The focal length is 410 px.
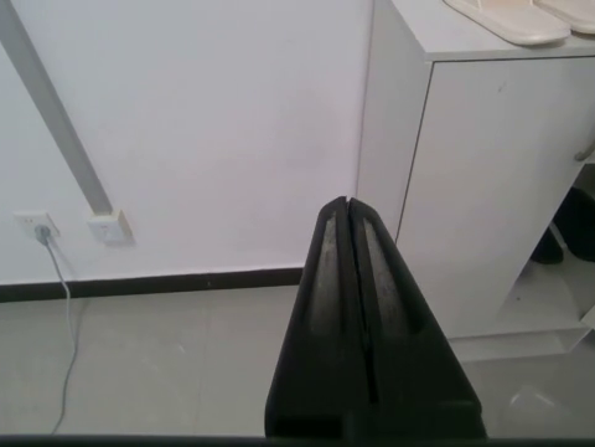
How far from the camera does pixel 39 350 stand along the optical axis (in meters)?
0.90

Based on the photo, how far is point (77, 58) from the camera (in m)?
0.61

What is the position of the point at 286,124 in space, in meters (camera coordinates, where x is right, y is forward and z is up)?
(-0.018, 0.698, 0.169)

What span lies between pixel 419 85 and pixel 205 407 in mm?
724

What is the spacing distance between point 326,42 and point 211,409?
2.324 ft

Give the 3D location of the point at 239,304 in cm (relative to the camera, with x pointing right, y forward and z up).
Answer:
(-13.6, 96.1, -19.2)

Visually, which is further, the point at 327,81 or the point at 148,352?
the point at 148,352

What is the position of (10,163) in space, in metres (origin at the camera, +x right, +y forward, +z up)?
(-0.503, 0.726, 0.105)

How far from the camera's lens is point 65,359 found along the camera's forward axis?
2.914 ft

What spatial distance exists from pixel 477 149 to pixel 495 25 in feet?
0.41

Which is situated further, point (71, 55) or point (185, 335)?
point (185, 335)

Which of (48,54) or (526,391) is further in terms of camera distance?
(526,391)

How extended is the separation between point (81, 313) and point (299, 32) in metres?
0.79

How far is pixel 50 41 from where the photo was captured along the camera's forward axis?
0.59 m

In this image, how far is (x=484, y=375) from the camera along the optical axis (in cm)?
84.6

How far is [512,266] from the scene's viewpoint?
0.61 meters

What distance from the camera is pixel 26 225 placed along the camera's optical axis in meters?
0.82

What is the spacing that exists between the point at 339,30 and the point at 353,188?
29.7cm

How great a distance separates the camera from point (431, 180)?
465 mm

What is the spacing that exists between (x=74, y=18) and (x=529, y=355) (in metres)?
1.05

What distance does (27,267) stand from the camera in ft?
2.98
